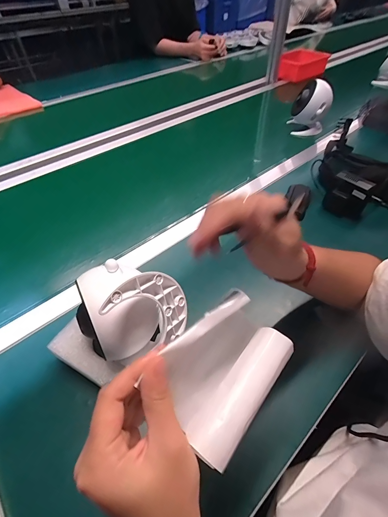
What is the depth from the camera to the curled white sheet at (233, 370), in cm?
20.2
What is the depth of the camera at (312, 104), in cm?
83.8
